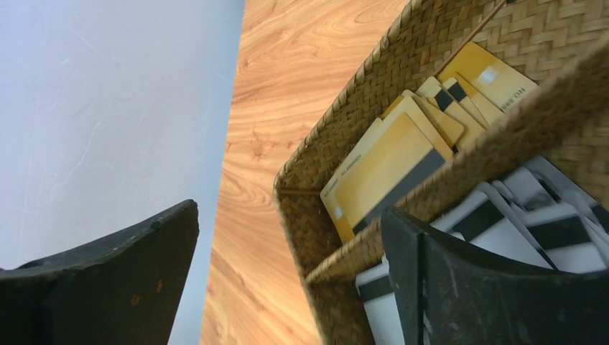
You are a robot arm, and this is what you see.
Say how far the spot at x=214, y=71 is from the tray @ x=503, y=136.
Around 47 centimeters
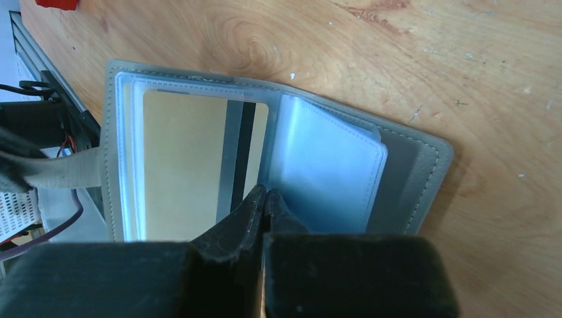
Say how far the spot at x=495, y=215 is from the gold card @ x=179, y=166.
Around 13 centimeters
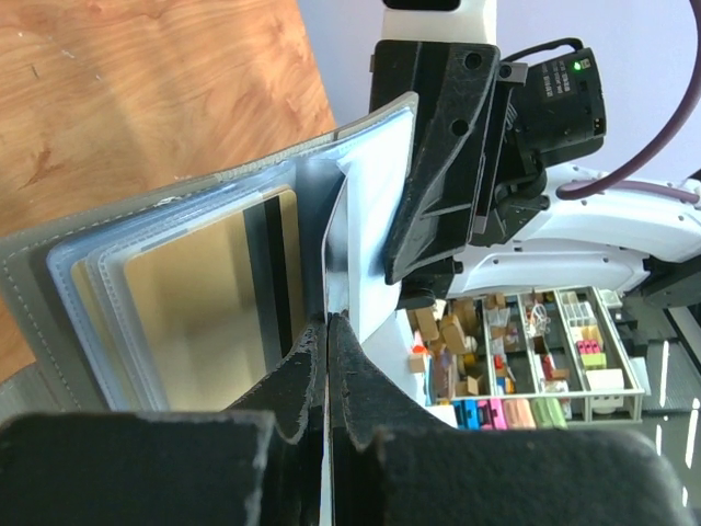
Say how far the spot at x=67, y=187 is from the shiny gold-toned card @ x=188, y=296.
Around 15 centimeters
